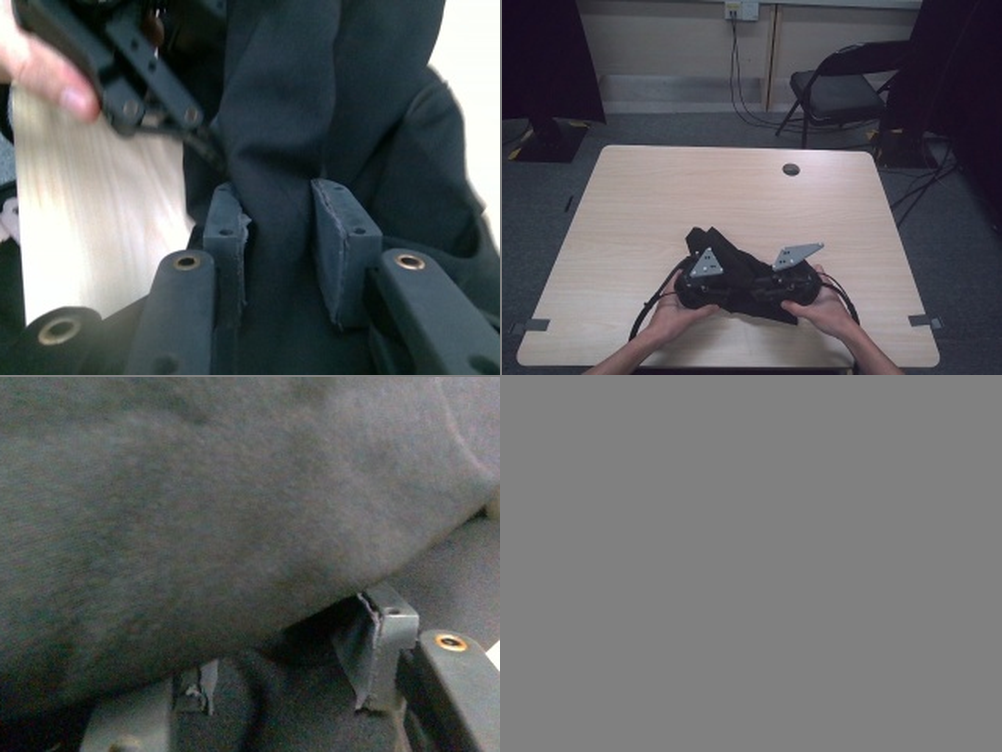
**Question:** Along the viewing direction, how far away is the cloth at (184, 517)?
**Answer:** About 5.8 centimeters.

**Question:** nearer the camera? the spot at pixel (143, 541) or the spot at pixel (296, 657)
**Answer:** That would be the spot at pixel (143, 541).

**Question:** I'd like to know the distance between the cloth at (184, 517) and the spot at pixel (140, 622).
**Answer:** Somewhere around 1.9 centimeters.

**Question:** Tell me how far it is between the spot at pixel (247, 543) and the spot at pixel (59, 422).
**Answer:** It comes to 3.5 centimeters.

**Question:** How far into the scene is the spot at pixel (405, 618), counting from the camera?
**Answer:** Looks like 7.6 centimeters.

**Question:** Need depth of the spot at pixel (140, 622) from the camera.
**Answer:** 5.7 centimeters or so.

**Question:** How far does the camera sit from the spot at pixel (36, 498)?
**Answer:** 4.9 centimeters or so.

